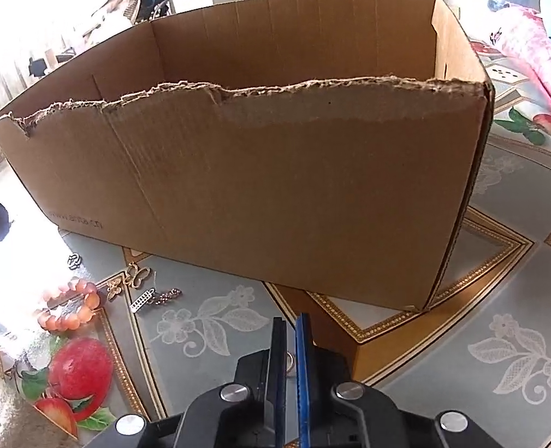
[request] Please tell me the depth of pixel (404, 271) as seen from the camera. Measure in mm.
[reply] 131 mm
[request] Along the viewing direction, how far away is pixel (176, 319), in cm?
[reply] 17.0 cm
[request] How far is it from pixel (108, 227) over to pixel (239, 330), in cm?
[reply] 11.3 cm
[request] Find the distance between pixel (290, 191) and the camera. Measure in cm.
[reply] 12.1 cm
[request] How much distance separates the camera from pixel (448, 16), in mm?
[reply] 150 mm
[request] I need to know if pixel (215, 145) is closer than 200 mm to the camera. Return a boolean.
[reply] true
